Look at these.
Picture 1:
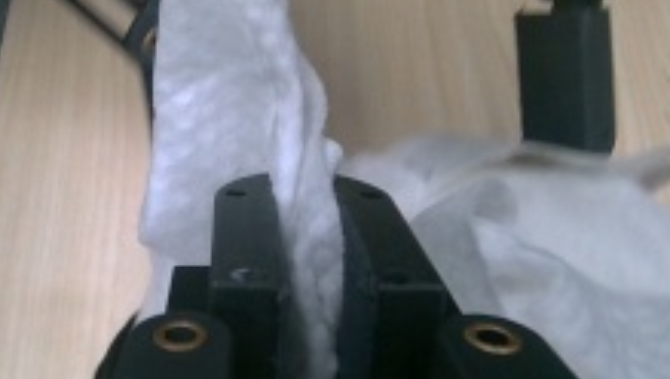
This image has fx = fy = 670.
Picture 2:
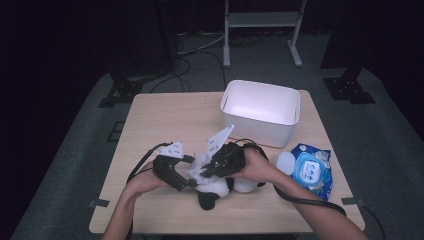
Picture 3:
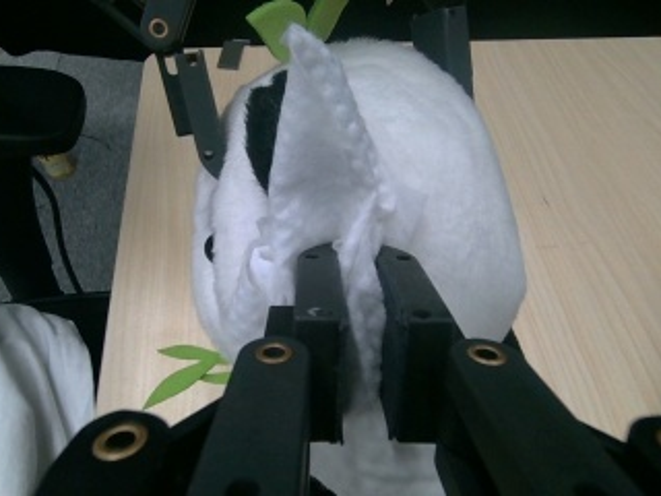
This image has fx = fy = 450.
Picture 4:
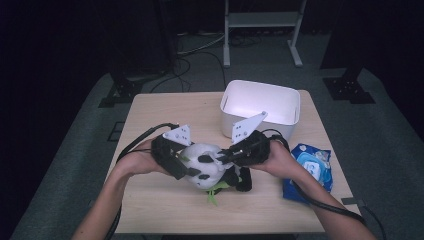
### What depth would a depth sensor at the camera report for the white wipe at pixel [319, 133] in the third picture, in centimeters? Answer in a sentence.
The range from the camera to the white wipe at pixel [319, 133] in the third picture is 8.8 cm.

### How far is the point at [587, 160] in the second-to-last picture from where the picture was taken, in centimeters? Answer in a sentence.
The point at [587, 160] in the second-to-last picture is at a depth of 41.6 cm.

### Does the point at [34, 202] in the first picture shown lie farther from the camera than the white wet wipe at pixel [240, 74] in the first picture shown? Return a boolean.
true

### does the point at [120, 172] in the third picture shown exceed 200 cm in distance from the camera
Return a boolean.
false

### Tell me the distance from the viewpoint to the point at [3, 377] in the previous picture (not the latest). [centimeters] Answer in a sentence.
The estimated depth of the point at [3, 377] in the previous picture (not the latest) from the camera is 31.6 cm.

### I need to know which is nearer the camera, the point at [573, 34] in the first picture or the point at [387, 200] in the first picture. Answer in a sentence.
Between the point at [573, 34] in the first picture and the point at [387, 200] in the first picture, the one closer to the camera is the point at [387, 200] in the first picture.

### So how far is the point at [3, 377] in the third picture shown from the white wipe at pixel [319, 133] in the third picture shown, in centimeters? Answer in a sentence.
The actual distance between the point at [3, 377] in the third picture shown and the white wipe at pixel [319, 133] in the third picture shown is close to 35.1 cm.

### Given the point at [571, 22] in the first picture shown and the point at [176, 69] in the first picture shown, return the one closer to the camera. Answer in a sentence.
Between the point at [176, 69] in the first picture shown and the point at [571, 22] in the first picture shown, the nearer to the camera turns out to be the point at [176, 69] in the first picture shown.

